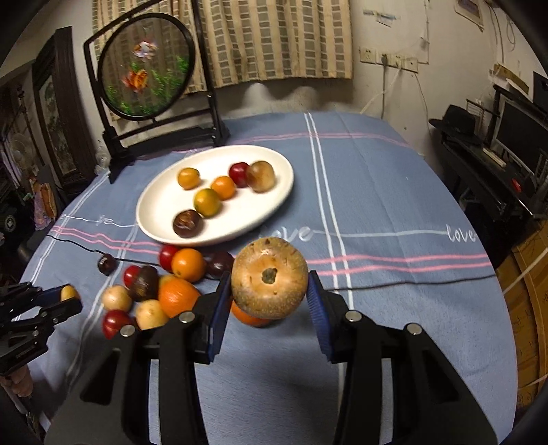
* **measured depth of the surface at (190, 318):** 2.8 in.
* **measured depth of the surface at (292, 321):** 7.0 in.
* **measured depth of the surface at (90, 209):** 14.7 in.
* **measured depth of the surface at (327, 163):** 13.6 in.
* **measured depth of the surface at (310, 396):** 4.9 in.
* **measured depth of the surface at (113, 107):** 15.1 in.
